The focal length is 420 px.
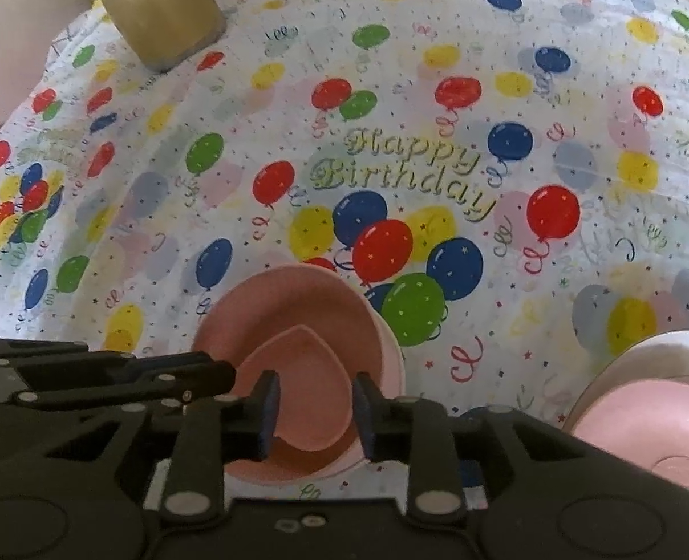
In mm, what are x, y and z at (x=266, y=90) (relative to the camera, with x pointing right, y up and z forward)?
(-83, 209, 430)

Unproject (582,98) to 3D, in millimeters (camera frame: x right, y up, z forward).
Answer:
(228, 170, 330)

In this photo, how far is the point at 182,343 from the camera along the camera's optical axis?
0.322m

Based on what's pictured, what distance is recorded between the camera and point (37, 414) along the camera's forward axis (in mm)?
102

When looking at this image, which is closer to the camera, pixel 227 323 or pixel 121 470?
pixel 121 470

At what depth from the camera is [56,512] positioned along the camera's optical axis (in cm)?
4.4

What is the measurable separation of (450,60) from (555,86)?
111 mm

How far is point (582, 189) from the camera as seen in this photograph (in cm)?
29.6

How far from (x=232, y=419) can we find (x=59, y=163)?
0.561 m

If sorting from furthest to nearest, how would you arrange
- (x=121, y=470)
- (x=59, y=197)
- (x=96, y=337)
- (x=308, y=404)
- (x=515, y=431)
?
(x=59, y=197), (x=96, y=337), (x=308, y=404), (x=515, y=431), (x=121, y=470)

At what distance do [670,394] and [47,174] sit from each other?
0.705m

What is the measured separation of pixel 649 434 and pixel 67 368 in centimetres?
31.0

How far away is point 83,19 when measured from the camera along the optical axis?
55.7cm

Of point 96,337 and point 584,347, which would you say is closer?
point 584,347

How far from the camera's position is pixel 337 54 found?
0.429m

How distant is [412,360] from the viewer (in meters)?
0.278

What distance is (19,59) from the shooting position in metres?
0.596

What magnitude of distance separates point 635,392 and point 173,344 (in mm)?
331

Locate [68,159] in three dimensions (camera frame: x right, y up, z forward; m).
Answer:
(-0.369, 0.165, 0.469)

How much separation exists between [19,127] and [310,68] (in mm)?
478

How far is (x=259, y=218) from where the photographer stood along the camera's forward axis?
0.356 m

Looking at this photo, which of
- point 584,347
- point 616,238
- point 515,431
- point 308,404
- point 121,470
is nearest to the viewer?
point 121,470
